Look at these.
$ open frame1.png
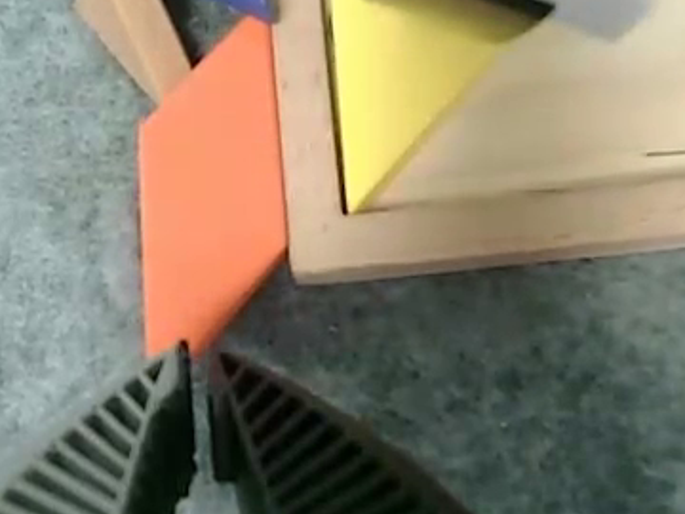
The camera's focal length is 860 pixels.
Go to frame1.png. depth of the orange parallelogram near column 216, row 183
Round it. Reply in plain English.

From the lens, the orange parallelogram near column 216, row 183 is about 5 inches away.

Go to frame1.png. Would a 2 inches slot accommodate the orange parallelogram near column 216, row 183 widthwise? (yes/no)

Yes.

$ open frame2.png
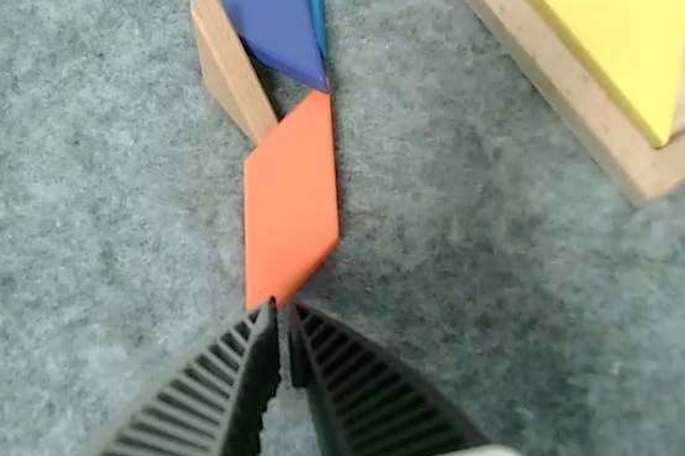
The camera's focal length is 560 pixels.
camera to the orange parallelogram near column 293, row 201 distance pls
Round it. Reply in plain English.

The camera is separated from the orange parallelogram near column 293, row 201 by 6 inches.

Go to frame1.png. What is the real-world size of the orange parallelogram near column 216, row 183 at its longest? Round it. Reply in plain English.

Measured along its longest side, the orange parallelogram near column 216, row 183 is about 2 inches.

